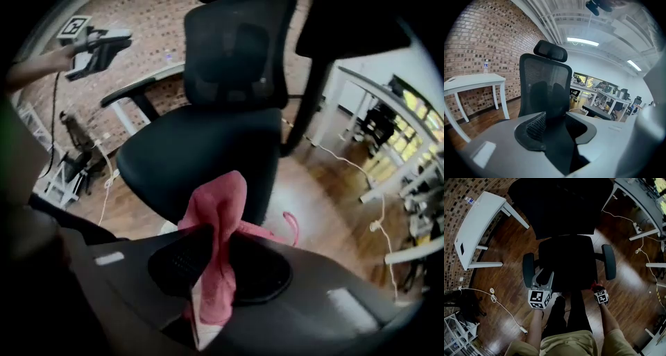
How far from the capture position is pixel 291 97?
164.1cm

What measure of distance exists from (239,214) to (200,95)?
55.0cm

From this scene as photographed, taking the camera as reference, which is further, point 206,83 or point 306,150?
point 306,150

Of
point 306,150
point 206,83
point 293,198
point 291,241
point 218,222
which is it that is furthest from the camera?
point 306,150

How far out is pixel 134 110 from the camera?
1.05m

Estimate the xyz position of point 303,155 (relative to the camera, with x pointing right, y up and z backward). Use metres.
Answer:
(0.728, 0.176, -0.800)

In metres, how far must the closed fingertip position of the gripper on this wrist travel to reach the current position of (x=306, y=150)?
1.11

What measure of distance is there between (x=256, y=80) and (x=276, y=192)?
25.24 inches

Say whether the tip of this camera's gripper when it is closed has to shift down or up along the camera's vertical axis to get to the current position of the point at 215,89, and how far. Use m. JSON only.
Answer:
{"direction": "up", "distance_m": 0.427}

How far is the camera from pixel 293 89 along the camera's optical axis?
4.993ft

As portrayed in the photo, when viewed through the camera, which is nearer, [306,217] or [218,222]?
[218,222]

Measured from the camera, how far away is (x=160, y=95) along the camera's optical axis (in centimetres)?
107.0

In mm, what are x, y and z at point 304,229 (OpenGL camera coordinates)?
(497, -334, -501)

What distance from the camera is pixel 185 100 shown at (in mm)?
1254

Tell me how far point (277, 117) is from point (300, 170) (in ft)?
2.07

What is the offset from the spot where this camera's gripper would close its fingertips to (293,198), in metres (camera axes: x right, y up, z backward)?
(0.476, -0.106, -0.515)

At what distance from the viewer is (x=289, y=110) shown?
1.34m

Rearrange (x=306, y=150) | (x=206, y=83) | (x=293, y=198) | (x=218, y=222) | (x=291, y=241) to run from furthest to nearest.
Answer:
(x=306, y=150) > (x=293, y=198) > (x=291, y=241) > (x=206, y=83) > (x=218, y=222)

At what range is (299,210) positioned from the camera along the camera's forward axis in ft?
1.88

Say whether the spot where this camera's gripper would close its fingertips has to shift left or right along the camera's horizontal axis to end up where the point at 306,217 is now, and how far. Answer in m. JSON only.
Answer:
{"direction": "right", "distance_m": 0.538}

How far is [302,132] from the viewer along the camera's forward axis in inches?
8.05

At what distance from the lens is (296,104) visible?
148.3 cm

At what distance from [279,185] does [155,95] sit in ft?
5.77

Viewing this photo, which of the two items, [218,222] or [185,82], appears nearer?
[218,222]

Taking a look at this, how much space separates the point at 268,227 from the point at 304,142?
906 mm

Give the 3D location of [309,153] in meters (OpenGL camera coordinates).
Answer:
(0.803, 0.201, -0.803)

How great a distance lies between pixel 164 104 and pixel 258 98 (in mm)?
1460
